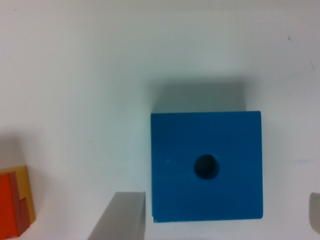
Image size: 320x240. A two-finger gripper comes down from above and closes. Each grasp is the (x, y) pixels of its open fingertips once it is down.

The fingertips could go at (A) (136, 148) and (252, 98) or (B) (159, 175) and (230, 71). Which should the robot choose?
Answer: A

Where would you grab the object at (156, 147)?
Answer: [[135, 163], [263, 160]]

